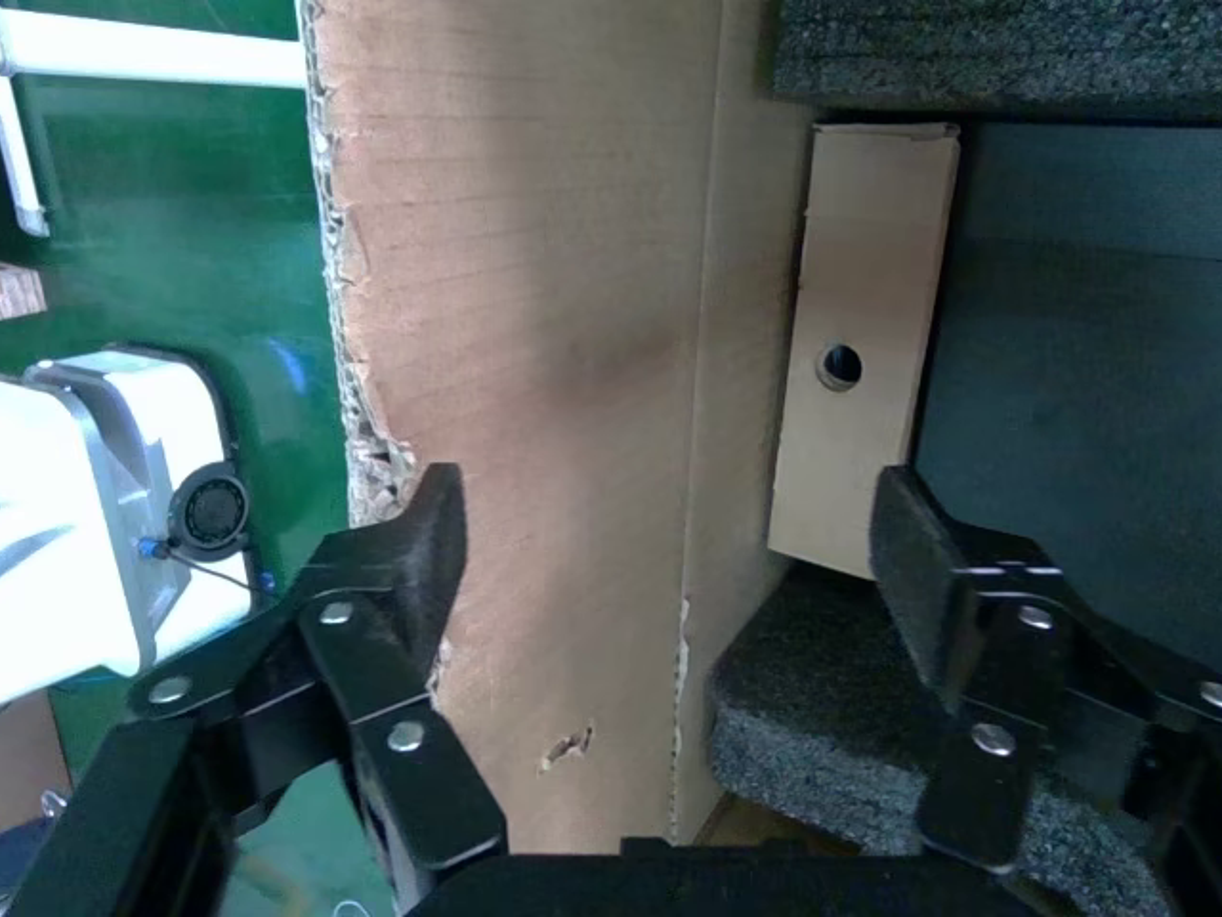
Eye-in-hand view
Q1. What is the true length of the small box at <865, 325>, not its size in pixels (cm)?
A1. 18.0 cm.

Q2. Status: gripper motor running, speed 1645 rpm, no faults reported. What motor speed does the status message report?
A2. 1645 rpm

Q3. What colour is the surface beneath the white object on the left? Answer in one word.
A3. Green

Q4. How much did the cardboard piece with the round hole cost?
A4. The photo can't show what it cost.

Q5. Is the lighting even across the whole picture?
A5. No, the white object on the left is overexposed while the right side is quite dark.

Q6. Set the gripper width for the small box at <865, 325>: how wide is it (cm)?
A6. 5.3 cm.

